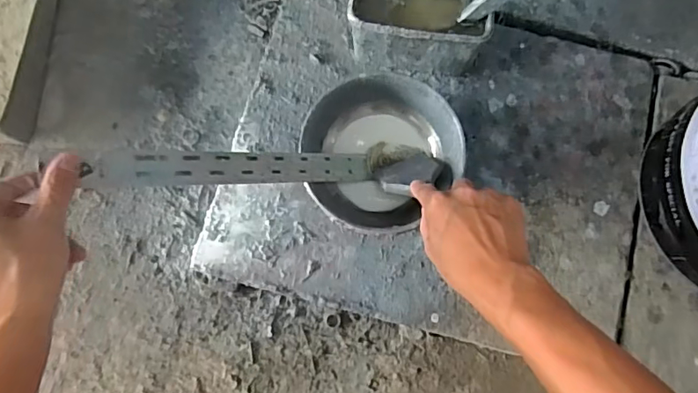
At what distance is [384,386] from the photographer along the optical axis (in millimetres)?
629

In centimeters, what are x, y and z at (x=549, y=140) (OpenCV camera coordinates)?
(24.6, -6.9, 60.2)

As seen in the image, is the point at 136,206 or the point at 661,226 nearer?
the point at 661,226

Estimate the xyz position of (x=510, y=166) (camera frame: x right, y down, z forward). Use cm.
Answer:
(19.5, -3.7, 59.6)

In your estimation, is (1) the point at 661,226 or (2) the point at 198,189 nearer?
(1) the point at 661,226

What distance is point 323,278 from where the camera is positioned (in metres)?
0.582

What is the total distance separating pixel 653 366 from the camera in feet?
1.838

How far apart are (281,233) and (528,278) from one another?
29.8cm

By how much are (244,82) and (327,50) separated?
0.450 ft

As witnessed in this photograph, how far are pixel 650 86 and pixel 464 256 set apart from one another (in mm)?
407

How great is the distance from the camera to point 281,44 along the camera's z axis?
0.630 m

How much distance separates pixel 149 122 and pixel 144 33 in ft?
0.410

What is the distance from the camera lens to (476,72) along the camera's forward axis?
617 millimetres

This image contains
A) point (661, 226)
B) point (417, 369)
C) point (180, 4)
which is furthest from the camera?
point (180, 4)

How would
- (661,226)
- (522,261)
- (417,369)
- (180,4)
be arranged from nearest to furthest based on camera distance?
(522,261) → (661,226) → (417,369) → (180,4)

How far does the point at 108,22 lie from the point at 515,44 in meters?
0.545

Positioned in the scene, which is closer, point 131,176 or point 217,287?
point 131,176

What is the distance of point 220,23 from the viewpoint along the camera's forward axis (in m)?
0.704

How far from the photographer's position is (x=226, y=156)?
478mm

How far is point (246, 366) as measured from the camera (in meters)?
0.643

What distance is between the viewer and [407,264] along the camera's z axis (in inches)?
22.93

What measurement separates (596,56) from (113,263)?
2.161 ft

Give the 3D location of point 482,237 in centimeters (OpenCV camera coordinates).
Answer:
(10.9, 3.3, 40.7)
